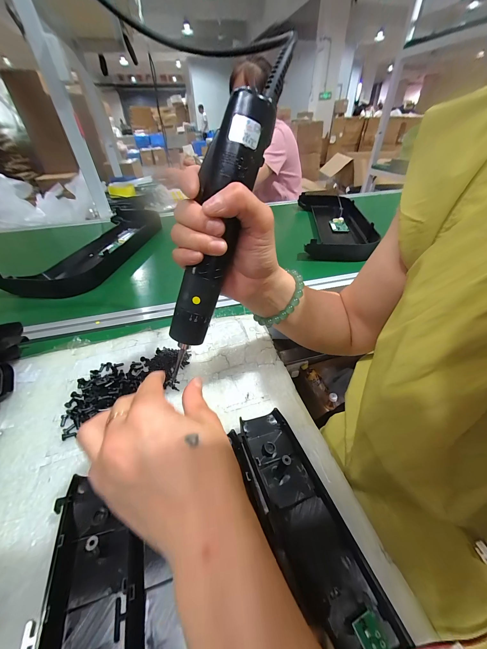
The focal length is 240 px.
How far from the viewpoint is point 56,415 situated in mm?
278

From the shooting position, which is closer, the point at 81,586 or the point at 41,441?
the point at 81,586

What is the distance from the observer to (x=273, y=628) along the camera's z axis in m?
0.092

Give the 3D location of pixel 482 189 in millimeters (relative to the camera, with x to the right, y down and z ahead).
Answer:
(157, -89, 157)

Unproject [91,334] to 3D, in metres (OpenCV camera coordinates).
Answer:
(-0.256, 0.016, 0.400)

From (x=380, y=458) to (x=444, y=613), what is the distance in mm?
103

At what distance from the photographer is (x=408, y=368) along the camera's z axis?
0.519ft

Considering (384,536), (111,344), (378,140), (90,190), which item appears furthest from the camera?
(378,140)

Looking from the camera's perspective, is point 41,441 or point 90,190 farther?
point 90,190

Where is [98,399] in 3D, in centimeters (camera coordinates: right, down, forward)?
(-17.5, 9.0, 28.6)

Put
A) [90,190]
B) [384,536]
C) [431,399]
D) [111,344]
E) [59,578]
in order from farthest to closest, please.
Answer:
[90,190] > [111,344] > [384,536] > [59,578] > [431,399]

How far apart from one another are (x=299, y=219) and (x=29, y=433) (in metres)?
0.972

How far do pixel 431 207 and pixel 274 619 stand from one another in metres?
0.255

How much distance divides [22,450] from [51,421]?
0.034 meters

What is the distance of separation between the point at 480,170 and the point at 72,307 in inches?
22.70

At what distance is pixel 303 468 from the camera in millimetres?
228

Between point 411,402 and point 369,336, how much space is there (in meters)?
0.158

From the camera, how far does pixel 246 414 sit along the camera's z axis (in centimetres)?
27.7

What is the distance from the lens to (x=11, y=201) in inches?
56.10

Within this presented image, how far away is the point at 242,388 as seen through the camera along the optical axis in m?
0.303

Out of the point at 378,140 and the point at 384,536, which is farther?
the point at 378,140

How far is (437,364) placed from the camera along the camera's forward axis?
0.470 feet

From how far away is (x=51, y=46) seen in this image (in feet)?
2.171
